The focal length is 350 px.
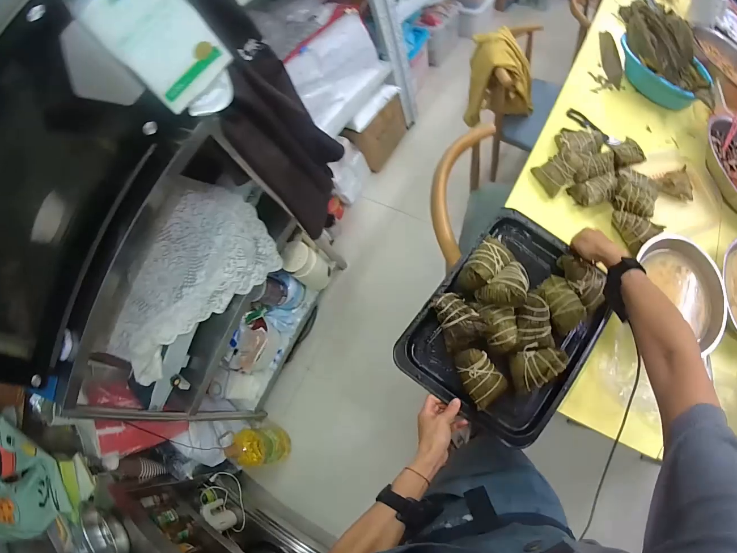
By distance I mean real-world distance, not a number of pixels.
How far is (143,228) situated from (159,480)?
949 mm

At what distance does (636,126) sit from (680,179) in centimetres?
21.3

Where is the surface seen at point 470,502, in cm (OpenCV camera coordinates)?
(13.3, 31.2, 39.4)

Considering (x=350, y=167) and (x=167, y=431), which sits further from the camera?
(x=350, y=167)

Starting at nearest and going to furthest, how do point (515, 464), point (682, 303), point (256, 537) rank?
point (682, 303) < point (515, 464) < point (256, 537)

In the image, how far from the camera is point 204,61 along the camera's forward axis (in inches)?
20.97

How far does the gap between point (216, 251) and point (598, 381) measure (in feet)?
3.238

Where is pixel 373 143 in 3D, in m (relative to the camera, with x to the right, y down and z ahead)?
(0.011, -0.607, 1.512)

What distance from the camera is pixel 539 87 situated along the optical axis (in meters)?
1.785

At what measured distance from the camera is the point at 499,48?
85.7 cm

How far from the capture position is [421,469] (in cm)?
42.0

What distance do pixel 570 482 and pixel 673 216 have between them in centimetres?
186.5

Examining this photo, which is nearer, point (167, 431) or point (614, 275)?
point (614, 275)

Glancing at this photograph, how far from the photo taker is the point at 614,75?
0.691m

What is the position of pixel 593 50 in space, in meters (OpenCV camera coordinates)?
(0.656, -0.726, 0.738)

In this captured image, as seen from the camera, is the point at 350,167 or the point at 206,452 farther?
the point at 350,167

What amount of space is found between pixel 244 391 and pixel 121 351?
24.07 inches

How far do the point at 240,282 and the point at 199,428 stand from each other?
0.605 meters

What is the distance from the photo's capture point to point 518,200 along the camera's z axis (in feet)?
2.064

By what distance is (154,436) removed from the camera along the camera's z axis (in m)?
0.951

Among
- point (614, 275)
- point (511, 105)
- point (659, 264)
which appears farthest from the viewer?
point (511, 105)

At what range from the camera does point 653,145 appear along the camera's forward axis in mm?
598

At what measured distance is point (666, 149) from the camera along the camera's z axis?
0.573 m
